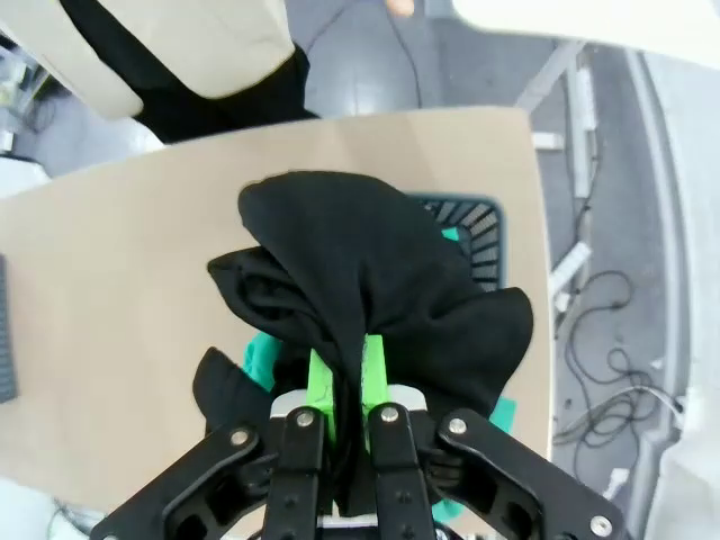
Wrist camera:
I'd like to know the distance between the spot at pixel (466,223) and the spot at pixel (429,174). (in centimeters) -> 11.6
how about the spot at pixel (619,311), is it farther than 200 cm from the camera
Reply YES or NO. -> NO
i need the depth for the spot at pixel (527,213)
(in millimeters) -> 496
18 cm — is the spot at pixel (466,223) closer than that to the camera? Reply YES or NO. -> NO
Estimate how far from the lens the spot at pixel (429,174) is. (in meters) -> 0.505
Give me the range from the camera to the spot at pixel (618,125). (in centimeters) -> 131.9
